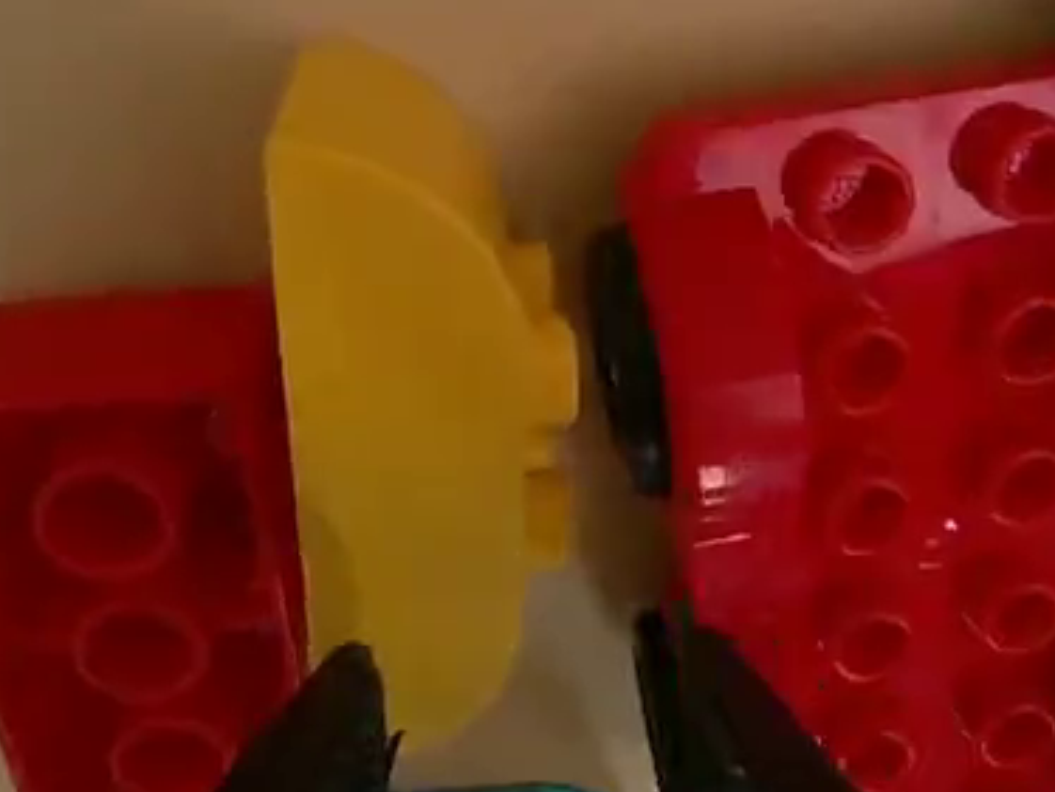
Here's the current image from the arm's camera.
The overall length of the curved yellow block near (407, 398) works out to six centimetres.
